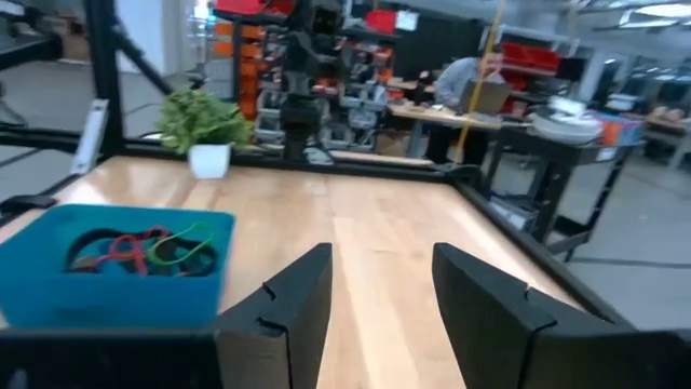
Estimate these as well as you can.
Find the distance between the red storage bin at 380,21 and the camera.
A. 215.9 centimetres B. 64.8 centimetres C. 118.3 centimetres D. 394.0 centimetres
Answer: A.
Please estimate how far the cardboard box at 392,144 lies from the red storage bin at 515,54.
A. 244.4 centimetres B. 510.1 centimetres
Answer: A.
